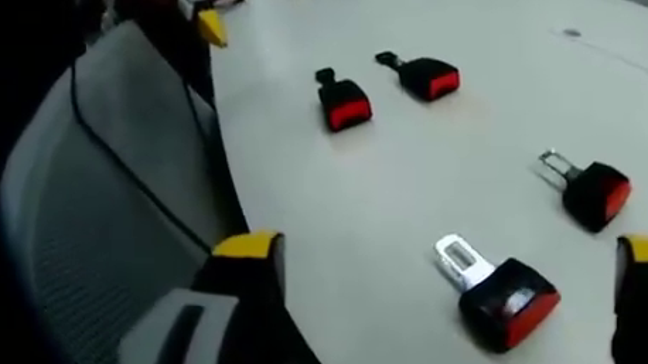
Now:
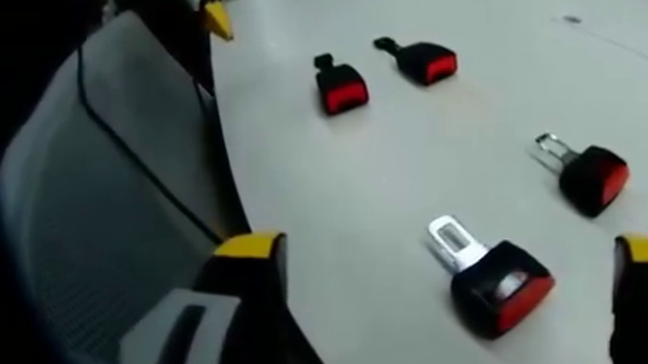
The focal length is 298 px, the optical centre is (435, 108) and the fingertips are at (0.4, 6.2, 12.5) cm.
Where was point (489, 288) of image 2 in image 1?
[497, 305]
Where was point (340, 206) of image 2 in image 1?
[345, 223]
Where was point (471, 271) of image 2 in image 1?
[479, 288]
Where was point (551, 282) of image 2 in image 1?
[556, 298]
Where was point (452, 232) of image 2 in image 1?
[459, 251]
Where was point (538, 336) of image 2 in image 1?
[544, 349]
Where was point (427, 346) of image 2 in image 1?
[436, 361]
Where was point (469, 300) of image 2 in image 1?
[477, 317]
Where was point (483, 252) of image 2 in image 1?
[490, 270]
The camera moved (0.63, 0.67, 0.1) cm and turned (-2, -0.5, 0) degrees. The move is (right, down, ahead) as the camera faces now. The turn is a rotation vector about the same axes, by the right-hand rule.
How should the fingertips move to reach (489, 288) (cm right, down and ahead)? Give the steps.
Match in image 1: (497, 305)
Lens distortion: too large to triangulate
Depth ≈ 13.9 cm
Right of the camera ≈ 2.9 cm
Down from the camera ≈ 9.8 cm
Offset = (right, down, depth) - fingertips = (2.9, 9.8, 13.9) - (0.4, 6.2, 12.5) = (2.5, 3.6, 1.4) cm
Is that point where the fingertips would close? no
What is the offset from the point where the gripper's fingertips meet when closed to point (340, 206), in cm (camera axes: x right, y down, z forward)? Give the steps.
Match in image 1: (345, 223)
Lens distortion: small
Corrected for the turn = (345, 223) rotated by (2, 0.5, 0) degrees = (349, 211)
Shift in x = 349 - 340 = 9 px, too small to triangulate
Depth ≈ 21.9 cm
Right of the camera ≈ -7.6 cm
Down from the camera ≈ 7.7 cm
Offset = (right, down, depth) - fingertips = (-7.6, 7.7, 21.9) - (0.4, 6.2, 12.5) = (-8.0, 1.5, 9.4) cm
Is that point where the fingertips would close? no
